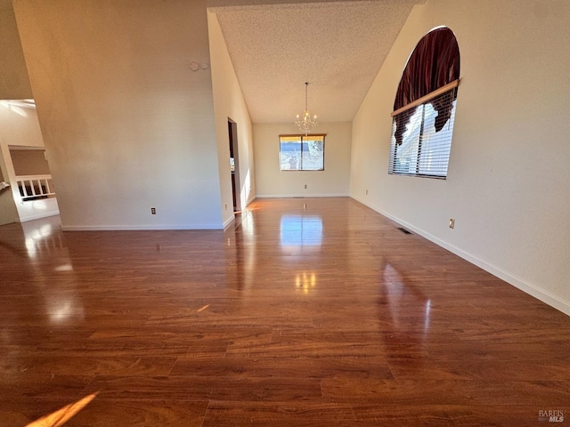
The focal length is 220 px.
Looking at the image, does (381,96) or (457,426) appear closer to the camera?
(457,426)

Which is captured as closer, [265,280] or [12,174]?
[265,280]

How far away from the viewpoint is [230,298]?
1774 millimetres

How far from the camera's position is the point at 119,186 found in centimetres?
370

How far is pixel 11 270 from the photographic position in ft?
7.62

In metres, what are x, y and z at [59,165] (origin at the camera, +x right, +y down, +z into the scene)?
(-3.70, -0.78, 3.62)

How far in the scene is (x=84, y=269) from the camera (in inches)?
91.6

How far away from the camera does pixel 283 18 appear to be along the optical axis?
3623 millimetres

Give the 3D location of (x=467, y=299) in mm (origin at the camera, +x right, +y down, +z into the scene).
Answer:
(1420, 670, 1725)

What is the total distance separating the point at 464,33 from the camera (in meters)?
2.42

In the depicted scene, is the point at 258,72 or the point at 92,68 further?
the point at 258,72

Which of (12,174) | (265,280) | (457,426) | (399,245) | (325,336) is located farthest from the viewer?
(12,174)

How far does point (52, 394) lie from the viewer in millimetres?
1033

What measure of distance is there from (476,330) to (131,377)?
2.00 metres

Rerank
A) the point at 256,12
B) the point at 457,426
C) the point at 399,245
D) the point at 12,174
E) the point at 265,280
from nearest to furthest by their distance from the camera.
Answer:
1. the point at 457,426
2. the point at 265,280
3. the point at 399,245
4. the point at 256,12
5. the point at 12,174

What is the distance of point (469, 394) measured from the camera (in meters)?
1.01

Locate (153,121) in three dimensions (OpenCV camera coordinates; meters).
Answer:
(-2.06, -1.45, 3.47)

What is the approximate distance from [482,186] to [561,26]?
4.05 ft

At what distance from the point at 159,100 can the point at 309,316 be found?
12.3 feet

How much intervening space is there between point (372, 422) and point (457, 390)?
1.53 ft

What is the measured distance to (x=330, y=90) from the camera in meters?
5.65

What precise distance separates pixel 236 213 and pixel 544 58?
15.8ft

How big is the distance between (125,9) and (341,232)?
451cm
